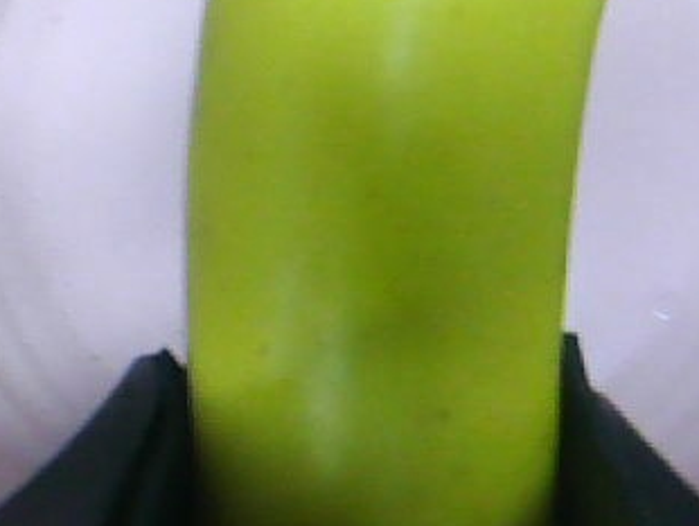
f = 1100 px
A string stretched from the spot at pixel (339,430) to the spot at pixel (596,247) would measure 125 mm.
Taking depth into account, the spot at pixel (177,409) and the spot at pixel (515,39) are 49 mm apart.
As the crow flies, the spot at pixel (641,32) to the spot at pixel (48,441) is 137 mm.
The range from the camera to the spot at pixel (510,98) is 97 mm.
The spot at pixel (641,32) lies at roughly 219 mm from the camera.
